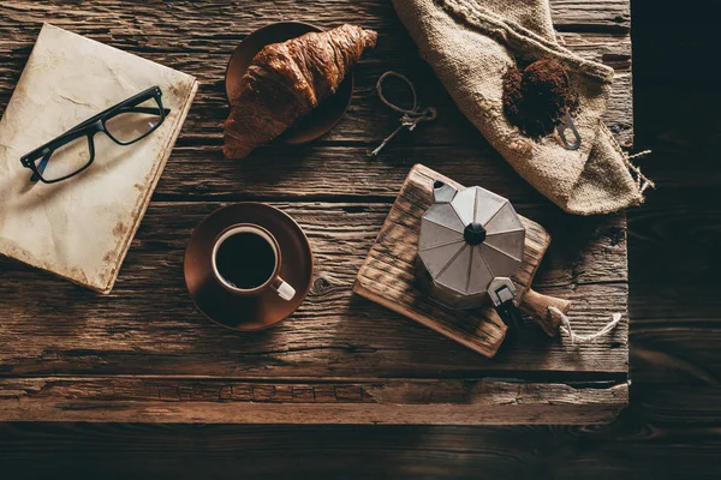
Give me the width of the twine string seen at 406,113, please.
2.1 inches
Give me the width of the stovetop espresso maker, please.
5.1 inches
Give me the width of the saucer seen at 245,305, please.
4.6 inches
